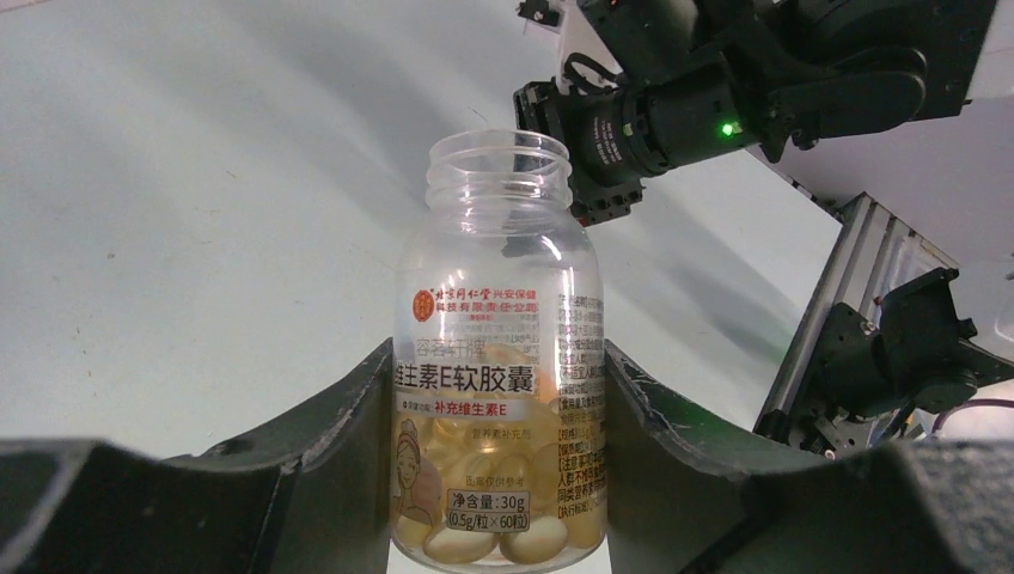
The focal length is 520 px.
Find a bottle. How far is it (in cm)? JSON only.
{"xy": [498, 437], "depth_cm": 10.0}
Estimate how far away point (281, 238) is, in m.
0.400
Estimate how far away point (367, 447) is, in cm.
9.4
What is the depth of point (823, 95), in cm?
22.6
